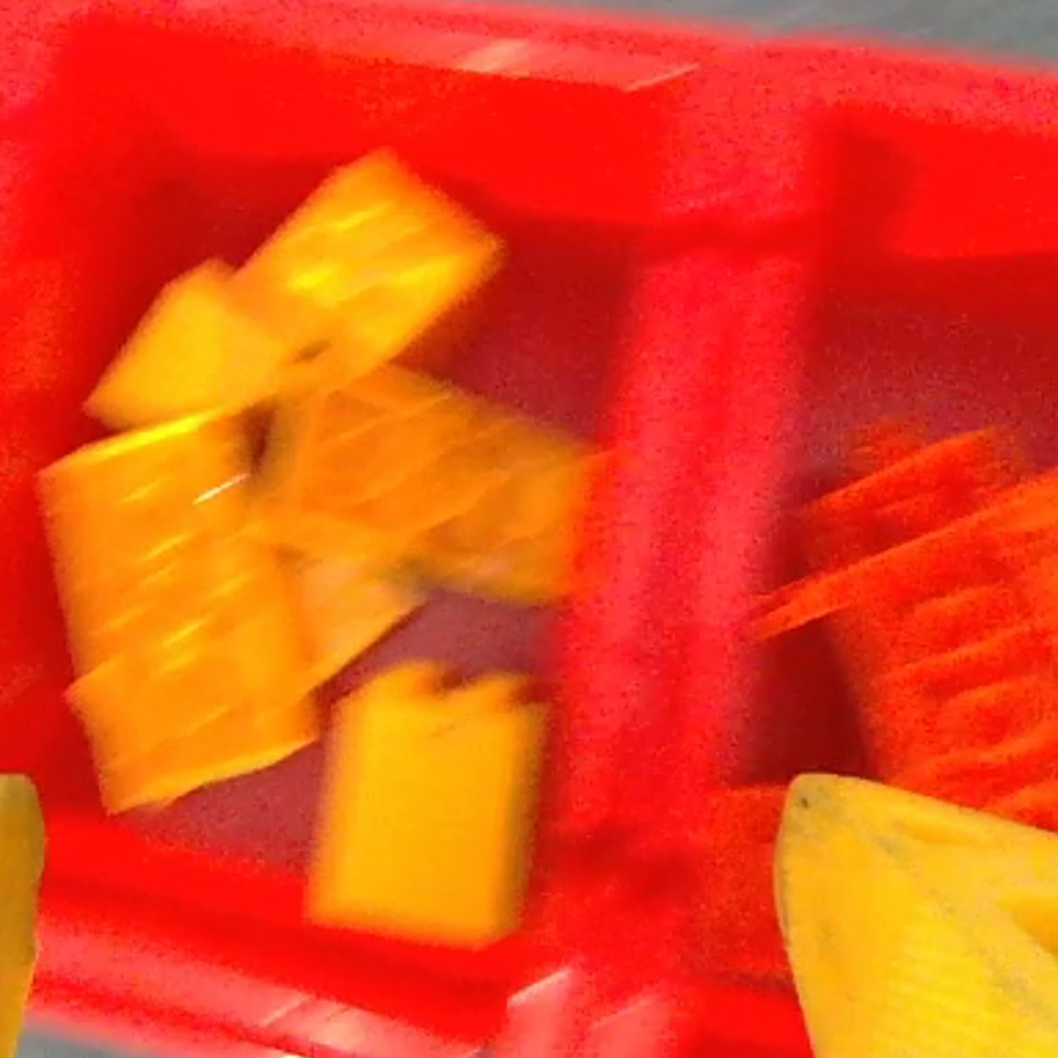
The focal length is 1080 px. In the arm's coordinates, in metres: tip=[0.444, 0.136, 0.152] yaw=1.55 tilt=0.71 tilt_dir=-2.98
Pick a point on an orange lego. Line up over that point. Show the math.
Orange lego: at (392, 467)
Spot straight below the gripper: (496, 762)
Error right in the picture ≈ -0.018 m
Error up in the picture ≈ 0.053 m
Picture right, in the arm's axes = (cos(yaw), sin(yaw)) = (cos(1.55), sin(1.55)) = (0.021, 1.000)
Picture up, in the arm's axes = (-sin(yaw), cos(yaw)) = (-1.000, 0.021)
Move = error right × picture right + error up × picture up = -0.018 × (0.021, 1.000) + 0.053 × (-1.000, 0.021) = (-0.053, -0.017) m
Target = tip + move = (0.444, 0.136) + (-0.053, -0.017) = (0.391, 0.119) m
Distance to move = √((-0.053)² + (-0.017)²) = 0.056 m
Lined up before the move (within 0.02 m)? 0.056 ≥ 0.02, so no
